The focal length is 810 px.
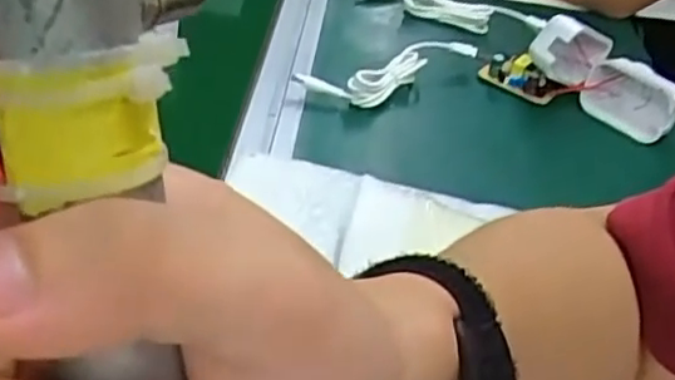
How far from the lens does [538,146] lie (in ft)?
2.178

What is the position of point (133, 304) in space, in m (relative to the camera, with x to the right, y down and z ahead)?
(-0.029, 0.016, 0.113)

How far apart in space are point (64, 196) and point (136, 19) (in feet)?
0.096

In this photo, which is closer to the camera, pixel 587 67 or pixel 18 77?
pixel 18 77

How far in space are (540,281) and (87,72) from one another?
27.5cm

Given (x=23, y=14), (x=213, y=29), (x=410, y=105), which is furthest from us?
(x=213, y=29)

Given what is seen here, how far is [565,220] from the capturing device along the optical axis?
14.44 inches

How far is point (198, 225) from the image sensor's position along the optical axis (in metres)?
0.121

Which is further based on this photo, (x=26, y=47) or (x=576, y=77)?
(x=576, y=77)

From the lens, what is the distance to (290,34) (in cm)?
73.0

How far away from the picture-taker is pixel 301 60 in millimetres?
729

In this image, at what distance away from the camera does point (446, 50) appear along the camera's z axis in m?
0.675

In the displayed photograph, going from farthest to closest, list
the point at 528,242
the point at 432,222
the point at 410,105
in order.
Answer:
the point at 410,105 > the point at 432,222 > the point at 528,242

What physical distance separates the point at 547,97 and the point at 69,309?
23.71 inches

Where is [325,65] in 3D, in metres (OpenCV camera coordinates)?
(-0.010, -0.097, 0.632)

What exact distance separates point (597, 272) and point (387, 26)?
0.438 metres

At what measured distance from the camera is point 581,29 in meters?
0.629

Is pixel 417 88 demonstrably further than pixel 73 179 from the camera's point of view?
Yes

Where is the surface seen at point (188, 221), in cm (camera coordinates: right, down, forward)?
(-2.2, 0.5, 12.0)

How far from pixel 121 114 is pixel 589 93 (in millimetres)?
600

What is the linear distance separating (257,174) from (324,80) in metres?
0.132

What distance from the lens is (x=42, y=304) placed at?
0.347 feet

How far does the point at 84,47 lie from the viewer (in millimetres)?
114
